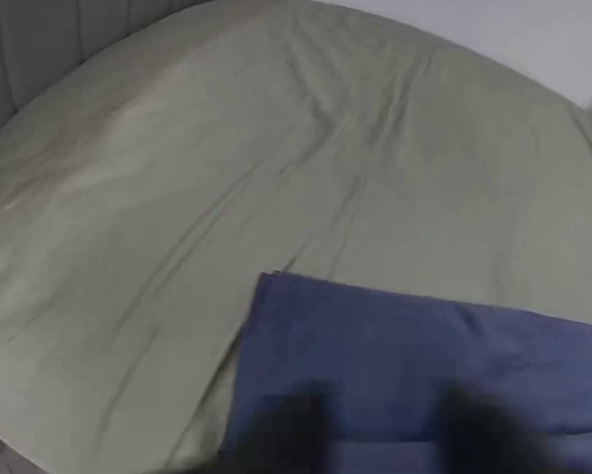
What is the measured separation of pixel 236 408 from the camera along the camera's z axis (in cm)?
18.9

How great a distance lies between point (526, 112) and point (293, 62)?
54.2 centimetres

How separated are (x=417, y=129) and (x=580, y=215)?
0.973 ft

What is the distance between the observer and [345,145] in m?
0.375

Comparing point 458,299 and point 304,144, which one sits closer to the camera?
point 458,299

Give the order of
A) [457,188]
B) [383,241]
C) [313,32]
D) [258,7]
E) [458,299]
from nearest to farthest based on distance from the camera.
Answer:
[458,299], [383,241], [457,188], [313,32], [258,7]

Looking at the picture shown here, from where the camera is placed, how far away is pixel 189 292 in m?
0.238

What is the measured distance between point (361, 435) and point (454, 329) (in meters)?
0.117

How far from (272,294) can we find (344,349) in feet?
0.218

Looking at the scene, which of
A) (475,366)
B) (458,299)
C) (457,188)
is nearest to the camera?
(475,366)

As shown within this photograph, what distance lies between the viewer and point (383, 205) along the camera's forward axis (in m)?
0.319

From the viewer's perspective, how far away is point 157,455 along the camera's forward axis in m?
0.165

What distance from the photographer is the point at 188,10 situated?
2.269 ft

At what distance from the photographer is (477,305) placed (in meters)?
0.250

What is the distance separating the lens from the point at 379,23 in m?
0.800

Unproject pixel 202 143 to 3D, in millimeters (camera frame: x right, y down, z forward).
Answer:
(-106, -101, 348)

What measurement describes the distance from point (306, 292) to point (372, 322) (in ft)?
0.178

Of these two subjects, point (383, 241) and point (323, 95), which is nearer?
point (383, 241)

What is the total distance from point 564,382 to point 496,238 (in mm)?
174

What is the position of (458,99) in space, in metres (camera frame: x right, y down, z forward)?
(0.296, -0.271, 0.533)

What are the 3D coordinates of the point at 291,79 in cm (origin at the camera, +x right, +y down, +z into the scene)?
(-1.7, -23.8, 46.6)

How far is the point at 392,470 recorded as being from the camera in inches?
6.14

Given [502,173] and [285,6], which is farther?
[285,6]
